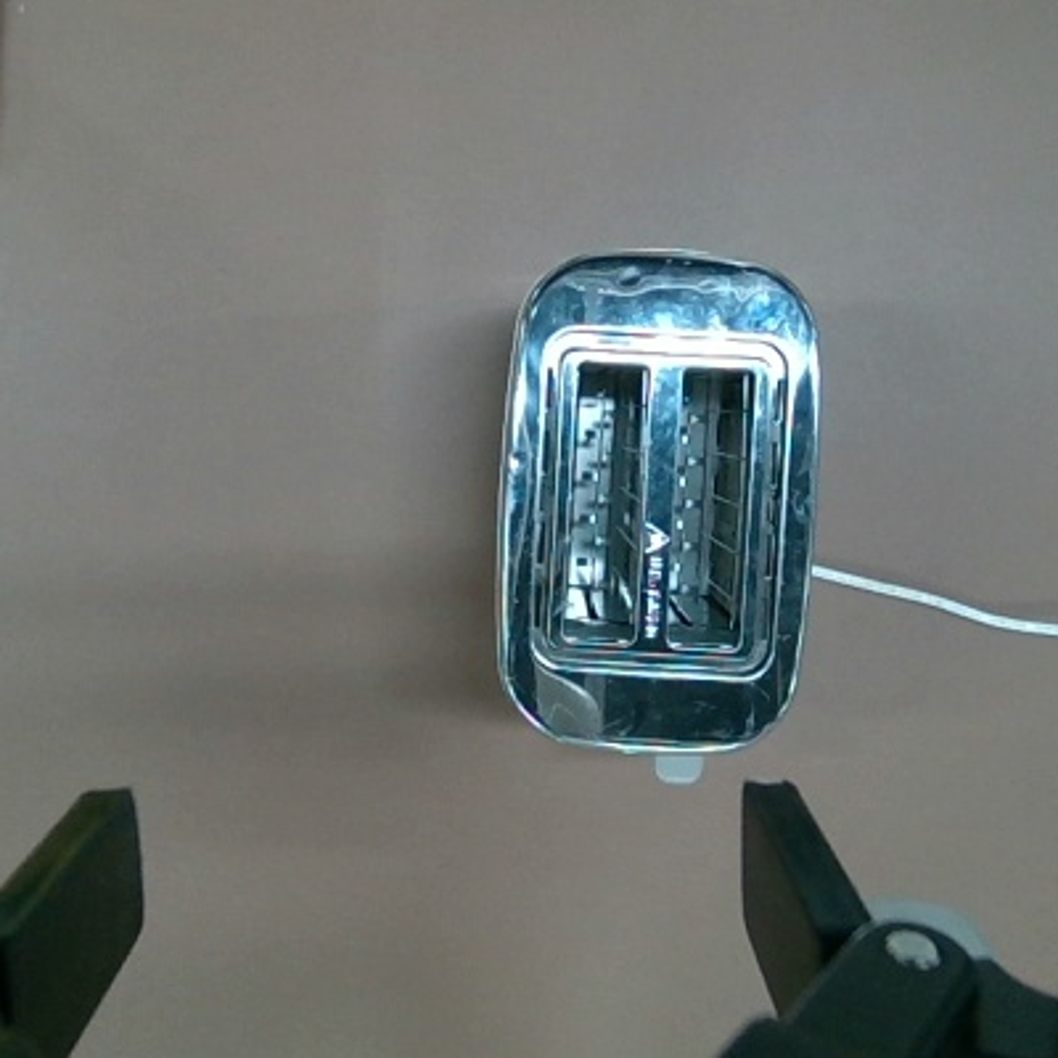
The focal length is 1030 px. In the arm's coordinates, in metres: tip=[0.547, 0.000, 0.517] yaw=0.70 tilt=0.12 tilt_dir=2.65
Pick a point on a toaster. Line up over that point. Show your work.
Toaster: pixel (659, 506)
Going straight down, the gripper lands at: (513, 551)
Error right in the image ~ 0.071 m
Error up in the image ~ 0.021 m
Image right, in the arm's axes = (cos(yaw), sin(yaw)) = (cos(0.70), sin(0.70)) = (0.765, 0.644)
Image up, in the arm's axes = (-sin(yaw), cos(yaw)) = (-0.644, 0.765)
Move = error right * image right + error up * image up = 0.071 * (0.765, 0.644) + 0.021 * (-0.644, 0.765) = (0.041, 0.062) m
New position = tip + move = (0.547, 0.000) + (0.041, 0.062) = (0.588, 0.062) m
Length of the move = sqrt(0.041**2 + 0.062**2) = 0.074 m
Already lined up (within 0.02 m)? 0.074 >= 0.02, so no
